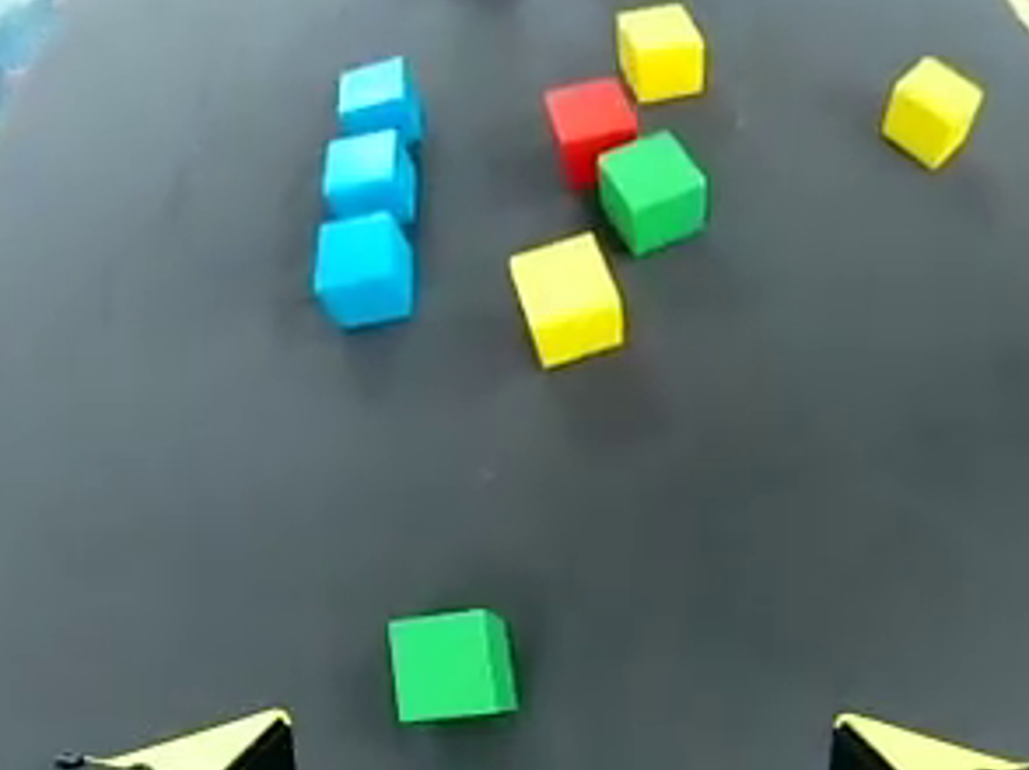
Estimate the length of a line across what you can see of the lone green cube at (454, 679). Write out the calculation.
True size ≈ 3.1 cm
Endpoints: (446, 615), (459, 719)
Size in pixels = √((459 − 446)² + (719 − 615)²) = 105 px
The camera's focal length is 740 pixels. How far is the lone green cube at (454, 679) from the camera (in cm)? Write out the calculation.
Depth = focal length × true size ÷ size in pixels = 740 × 3.1 ÷ 105 = 21.8 cm
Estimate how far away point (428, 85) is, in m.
0.325
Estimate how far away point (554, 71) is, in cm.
31.7
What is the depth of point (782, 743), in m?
0.215
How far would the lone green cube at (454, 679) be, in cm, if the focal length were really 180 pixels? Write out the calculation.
Depth = focal length × true size ÷ size in pixels = 180 × 3.1 ÷ 105 = 5.3 cm
